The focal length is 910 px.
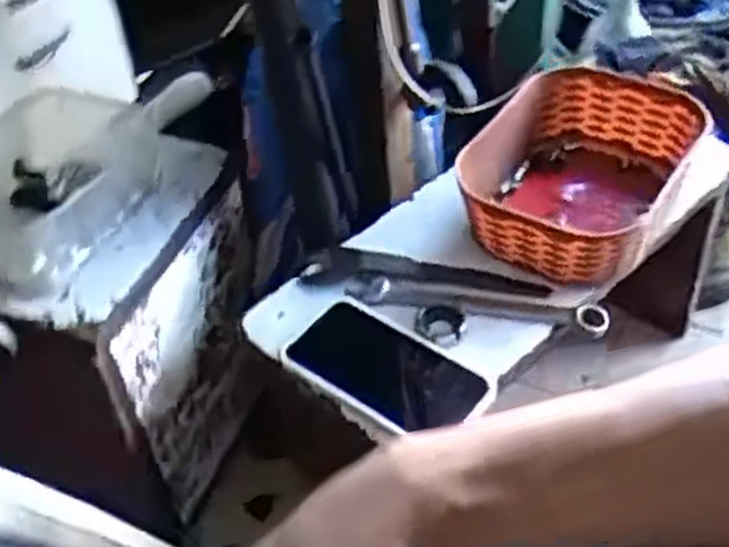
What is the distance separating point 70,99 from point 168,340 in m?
0.212

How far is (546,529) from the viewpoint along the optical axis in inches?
12.56

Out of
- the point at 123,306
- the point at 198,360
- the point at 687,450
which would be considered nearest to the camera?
the point at 687,450

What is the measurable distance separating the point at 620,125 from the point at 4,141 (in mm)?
525

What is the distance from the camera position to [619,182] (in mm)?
816

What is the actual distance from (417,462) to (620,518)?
0.073 meters

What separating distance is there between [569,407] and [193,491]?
0.587 m

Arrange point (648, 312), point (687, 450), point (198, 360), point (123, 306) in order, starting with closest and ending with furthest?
point (687, 450) → point (123, 306) → point (198, 360) → point (648, 312)

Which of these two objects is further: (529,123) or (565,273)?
(529,123)

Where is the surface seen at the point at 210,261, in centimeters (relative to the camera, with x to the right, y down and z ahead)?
(-13.2, -1.0, 78.1)

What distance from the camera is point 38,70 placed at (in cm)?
75.9

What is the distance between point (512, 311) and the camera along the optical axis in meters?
0.716

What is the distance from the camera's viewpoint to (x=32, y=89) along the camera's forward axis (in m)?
0.761

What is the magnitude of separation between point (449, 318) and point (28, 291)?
31.9cm

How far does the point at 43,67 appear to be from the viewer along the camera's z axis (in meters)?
0.763

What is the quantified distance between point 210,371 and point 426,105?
0.305 metres

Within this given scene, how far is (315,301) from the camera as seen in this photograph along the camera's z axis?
2.400ft

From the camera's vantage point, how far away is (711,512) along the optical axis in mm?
322

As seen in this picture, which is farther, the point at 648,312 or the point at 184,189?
the point at 648,312

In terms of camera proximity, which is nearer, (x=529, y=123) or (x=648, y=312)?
(x=529, y=123)

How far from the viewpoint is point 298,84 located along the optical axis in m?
0.771

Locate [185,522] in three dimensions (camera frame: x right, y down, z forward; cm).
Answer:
(-16.3, 22.7, 83.8)

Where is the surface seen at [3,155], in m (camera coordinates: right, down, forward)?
(-0.277, -0.091, 0.697)
